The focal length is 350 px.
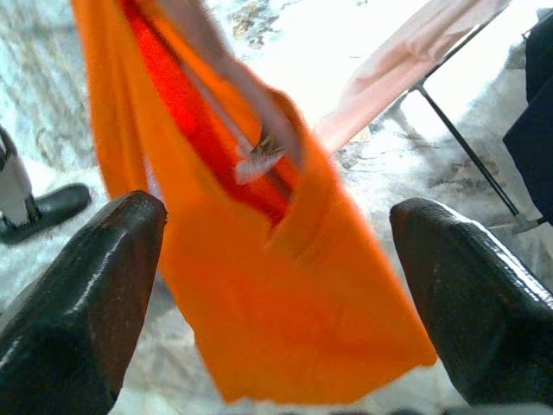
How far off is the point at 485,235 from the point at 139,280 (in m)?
0.075

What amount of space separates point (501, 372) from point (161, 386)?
30.46 inches

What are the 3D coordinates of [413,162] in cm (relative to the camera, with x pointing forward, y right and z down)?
(102.9, 39.9, -12.2)

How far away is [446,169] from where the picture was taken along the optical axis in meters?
1.047

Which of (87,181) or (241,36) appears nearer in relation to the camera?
(87,181)

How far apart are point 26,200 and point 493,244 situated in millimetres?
719

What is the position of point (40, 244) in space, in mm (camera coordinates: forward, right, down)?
(715, -487, 83)

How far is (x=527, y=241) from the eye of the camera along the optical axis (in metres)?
1.027

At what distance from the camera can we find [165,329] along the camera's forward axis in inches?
28.80

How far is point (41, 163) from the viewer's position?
76.5cm

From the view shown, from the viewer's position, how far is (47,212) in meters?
0.702

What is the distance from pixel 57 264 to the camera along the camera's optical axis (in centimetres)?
6.5

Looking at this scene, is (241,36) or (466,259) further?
(241,36)

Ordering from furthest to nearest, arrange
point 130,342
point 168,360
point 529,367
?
point 168,360 > point 130,342 > point 529,367

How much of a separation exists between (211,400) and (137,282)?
749 mm

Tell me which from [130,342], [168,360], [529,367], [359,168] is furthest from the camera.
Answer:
[359,168]

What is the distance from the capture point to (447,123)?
1.103 m

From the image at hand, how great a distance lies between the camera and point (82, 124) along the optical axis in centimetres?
81.5

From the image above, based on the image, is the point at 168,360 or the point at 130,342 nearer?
the point at 130,342

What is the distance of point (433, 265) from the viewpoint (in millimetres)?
79

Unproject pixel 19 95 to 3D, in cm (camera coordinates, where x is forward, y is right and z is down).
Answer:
(80.3, -59.4, -24.9)

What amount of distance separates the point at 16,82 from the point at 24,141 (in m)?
0.155

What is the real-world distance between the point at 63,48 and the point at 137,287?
1.018m
